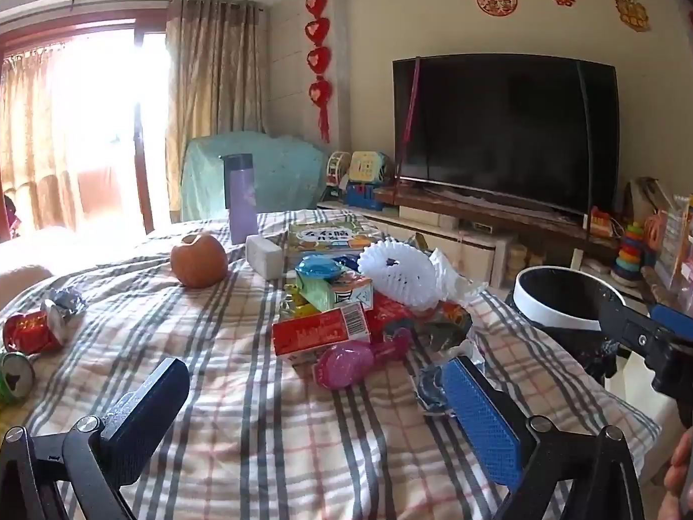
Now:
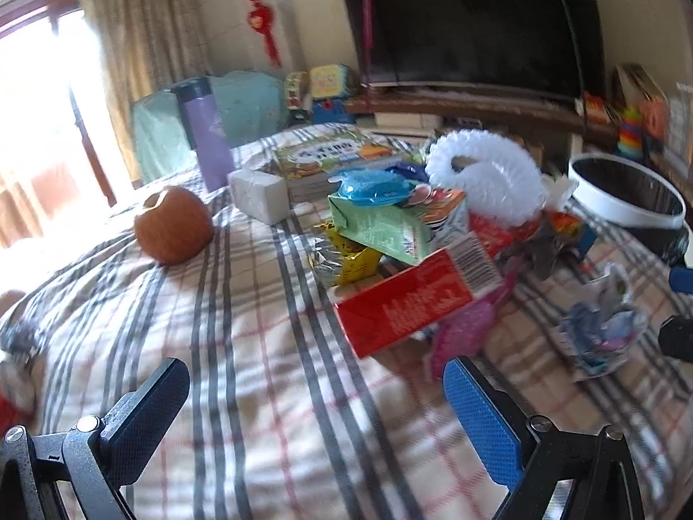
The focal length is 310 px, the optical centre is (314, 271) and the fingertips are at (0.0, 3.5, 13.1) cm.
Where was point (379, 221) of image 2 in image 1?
[317, 288]
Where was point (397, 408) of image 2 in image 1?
[293, 395]
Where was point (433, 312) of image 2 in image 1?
[322, 340]
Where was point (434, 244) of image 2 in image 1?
[337, 305]
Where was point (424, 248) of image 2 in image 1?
[331, 306]
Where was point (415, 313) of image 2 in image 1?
[312, 339]
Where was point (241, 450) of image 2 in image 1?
[198, 394]
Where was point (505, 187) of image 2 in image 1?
[406, 281]
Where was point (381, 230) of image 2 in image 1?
[317, 294]
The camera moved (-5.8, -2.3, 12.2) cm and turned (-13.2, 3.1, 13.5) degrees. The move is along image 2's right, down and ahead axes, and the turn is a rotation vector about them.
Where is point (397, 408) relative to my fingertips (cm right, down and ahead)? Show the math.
Match in image 1: (293, 395)
Lens distortion: too large to triangulate
Estimated depth: about 14.8 cm
Right of the camera: about 4.4 cm
Down from the camera: about 7.3 cm
From the fingertips = (right, down, depth) - fingertips = (4.4, 7.3, 14.8) - (0.0, 3.5, 13.1) = (4.4, 3.8, 1.7) cm
Would closing now pinch that exact spot? no
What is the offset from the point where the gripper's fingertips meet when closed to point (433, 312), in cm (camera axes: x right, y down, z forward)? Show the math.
Match in image 1: (322, 340)
Lens distortion: small
Corrected for the turn = (322, 340) rotated by (13.2, -3.1, -13.5) degrees = (313, 266)
Shift in x = 313 - 433 = -120 px
Pixels from centre = 313 - 314 = -1 px
Depth = (focal length * move right - pixels from centre * move ahead) / shift = (310 * (-5.8) - (-1) * 12.2) / (-120) = (-1798 - (-12.2)) / (-120) = -1785.8 / (-120) = 14.9 cm
Right of the camera: about 6.1 cm
Down from the camera: about 2.1 cm
From the fingertips = (right, down, depth) - fingertips = (6.1, 2.1, 14.9) - (0.0, 3.5, 13.1) = (6.1, -1.4, 1.8) cm
Would closing now pinch that exact spot? no
